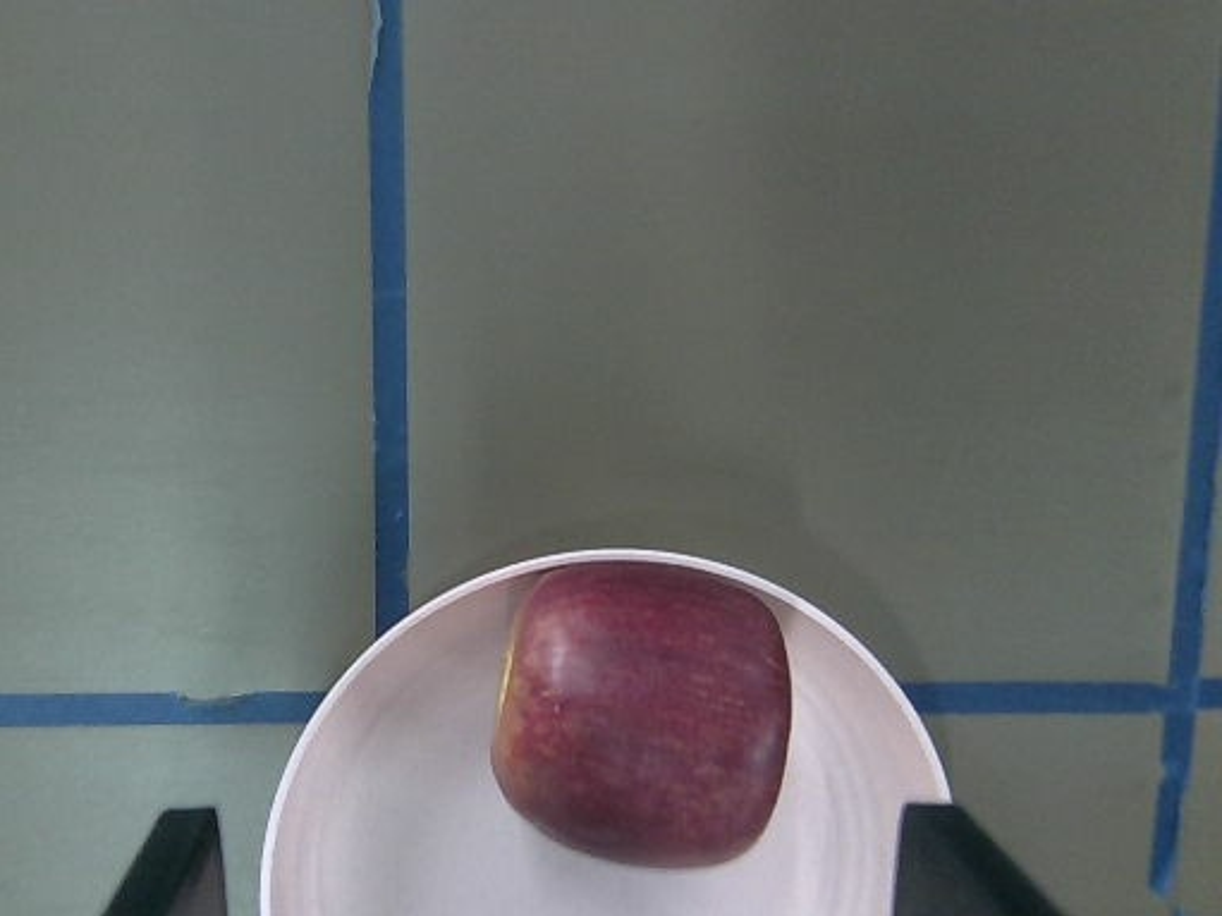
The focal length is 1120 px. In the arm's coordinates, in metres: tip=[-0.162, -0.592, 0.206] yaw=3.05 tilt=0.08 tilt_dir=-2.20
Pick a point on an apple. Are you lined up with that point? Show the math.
Apple: at (644, 694)
Going straight down, the gripper lands at: (515, 669)
Error right in the picture ≈ 0.028 m
Error up in the picture ≈ -0.003 m
Picture right, in the arm's axes = (cos(yaw), sin(yaw)) = (cos(3.05), sin(3.05)) = (-0.996, 0.091)
Picture up, in the arm's axes = (-sin(yaw), cos(yaw)) = (-0.091, -0.996)
Move = error right × picture right + error up × picture up = 0.028 × (-0.996, 0.091) + (-0.003) × (-0.091, -0.996) = (-0.028, 0.006) m
Target = tip + move = (-0.162, -0.592) + (-0.028, 0.006) = (-0.190, -0.586) m
Length of the move = √((-0.028)² + 0.006²) = 0.029 m
Lined up (within 0.02 m)? 0.029 ≥ 0.02, so no
